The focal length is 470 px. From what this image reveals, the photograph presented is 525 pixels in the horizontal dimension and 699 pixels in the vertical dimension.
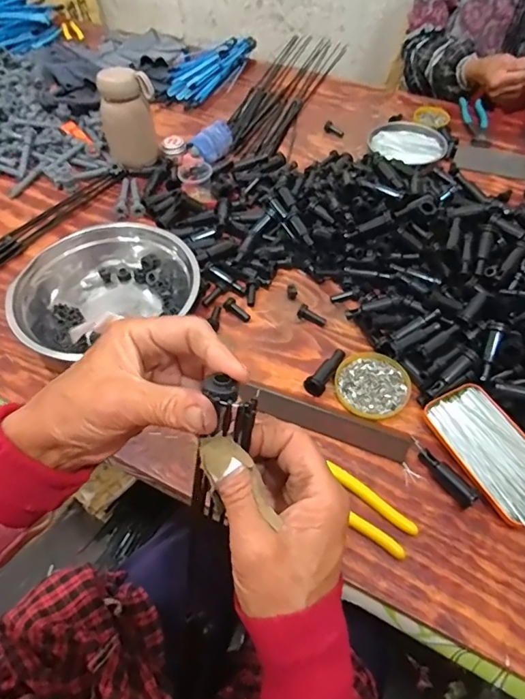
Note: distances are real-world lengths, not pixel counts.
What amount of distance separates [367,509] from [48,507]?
0.290 metres

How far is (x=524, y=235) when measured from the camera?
594 mm

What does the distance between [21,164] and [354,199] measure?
565mm

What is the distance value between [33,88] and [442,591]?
1048 millimetres

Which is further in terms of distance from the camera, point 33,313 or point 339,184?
point 339,184

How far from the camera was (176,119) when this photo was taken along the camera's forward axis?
3.061 feet

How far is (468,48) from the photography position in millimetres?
1038

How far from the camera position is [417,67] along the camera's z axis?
3.699 ft

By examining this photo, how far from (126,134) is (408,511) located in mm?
703

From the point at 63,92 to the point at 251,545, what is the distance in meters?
0.930

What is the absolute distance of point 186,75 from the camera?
0.938 metres

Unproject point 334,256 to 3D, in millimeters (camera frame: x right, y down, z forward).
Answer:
(97, -126, 639)

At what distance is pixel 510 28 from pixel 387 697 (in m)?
1.460

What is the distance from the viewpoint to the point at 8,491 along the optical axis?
287 mm

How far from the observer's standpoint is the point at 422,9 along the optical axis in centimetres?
108.3

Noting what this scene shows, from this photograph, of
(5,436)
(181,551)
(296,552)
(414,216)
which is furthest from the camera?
(414,216)

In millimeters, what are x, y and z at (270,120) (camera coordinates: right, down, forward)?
(15, -438, 903)

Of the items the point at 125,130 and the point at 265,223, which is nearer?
the point at 265,223

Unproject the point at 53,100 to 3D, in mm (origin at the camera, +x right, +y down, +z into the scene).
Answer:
(-383, -457, 867)

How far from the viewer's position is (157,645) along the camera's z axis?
506 millimetres

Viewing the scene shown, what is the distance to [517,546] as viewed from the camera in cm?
44.5

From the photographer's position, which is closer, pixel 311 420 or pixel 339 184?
pixel 311 420

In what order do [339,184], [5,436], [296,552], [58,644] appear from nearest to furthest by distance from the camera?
[296,552] < [5,436] < [58,644] < [339,184]
